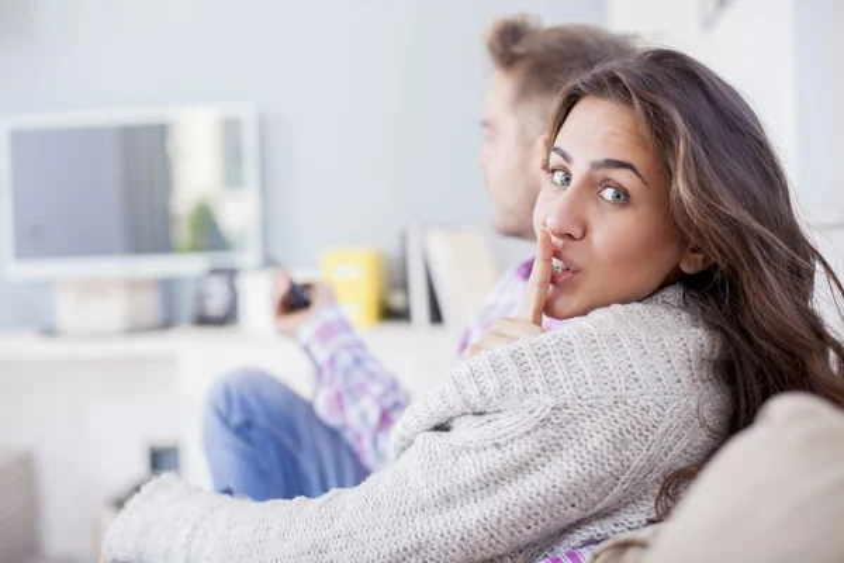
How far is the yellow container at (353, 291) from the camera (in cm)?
233.0
